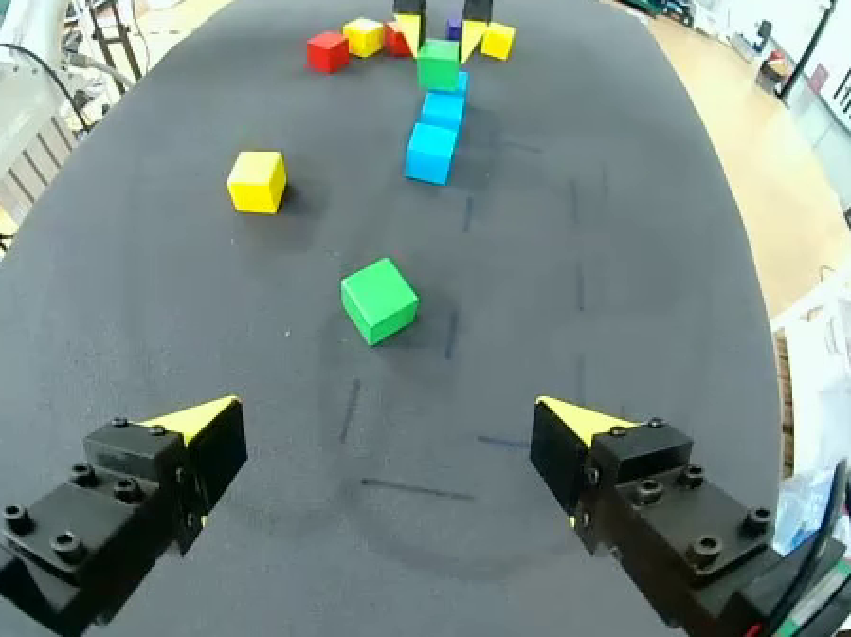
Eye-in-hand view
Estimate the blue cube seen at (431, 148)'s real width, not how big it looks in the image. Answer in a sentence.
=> The blue cube seen at (431, 148) is approximately 3.1 centimeters in width.
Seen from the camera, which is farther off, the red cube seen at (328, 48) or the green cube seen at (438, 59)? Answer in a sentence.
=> Out of the red cube seen at (328, 48) and the green cube seen at (438, 59), the one further from the camera is the red cube.
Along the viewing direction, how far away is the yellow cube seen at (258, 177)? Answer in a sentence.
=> The camera is separated from the yellow cube seen at (258, 177) by 24.1 centimeters.
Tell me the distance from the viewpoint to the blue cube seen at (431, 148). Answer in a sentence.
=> The photo places the blue cube seen at (431, 148) at a depth of 26.6 centimeters.
